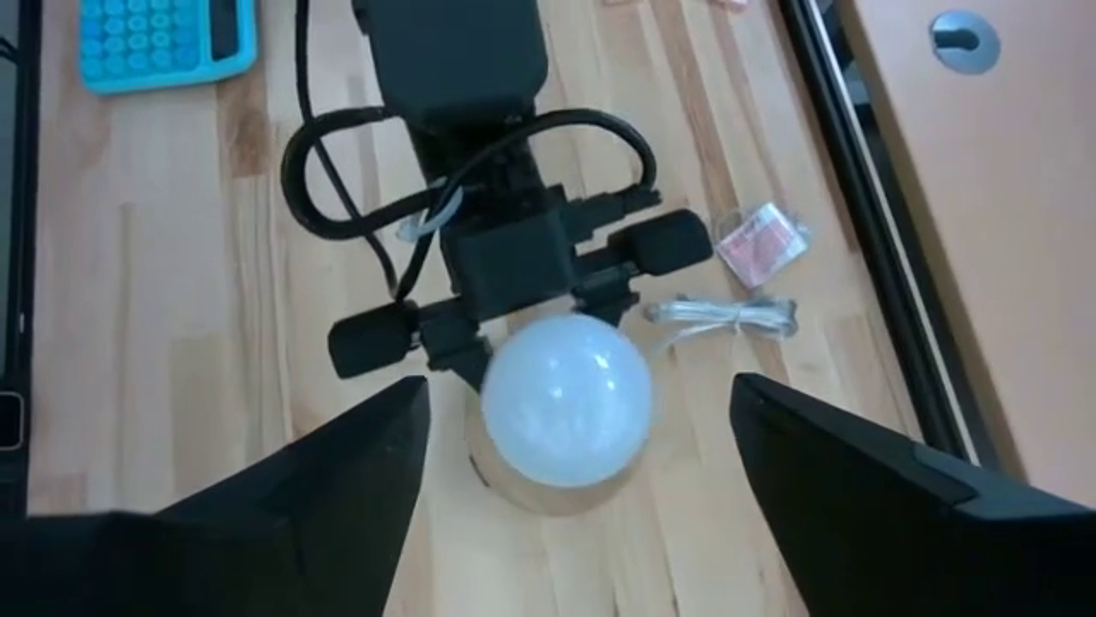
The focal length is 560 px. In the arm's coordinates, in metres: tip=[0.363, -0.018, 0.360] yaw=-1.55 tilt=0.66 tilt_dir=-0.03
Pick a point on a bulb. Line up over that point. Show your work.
Bulb: at (565, 403)
Where the gripper would land: (543, 463)
Gap right in the image ≈ -0.001 m
Gap up in the image ≈ 0.011 m
Image right, in the arm's axes = (cos(yaw), sin(yaw)) = (cos(-1.55), sin(-1.55)) = (0.021, -1.000)
Image up, in the arm's axes = (-sin(yaw), cos(yaw)) = (1.000, 0.021)
Move = gap right × image right + gap up × image up = -0.001 × (0.021, -1.000) + 0.011 × (1.000, 0.021) = (0.011, 0.001) m
New position = tip + move = (0.363, -0.018) + (0.011, 0.001) = (0.374, -0.017) m
Length of the move = √(0.011² + 0.001²) = 0.011 m
Lined up to begin with (within 0.02 m)? 0.011 < 0.02, so yes
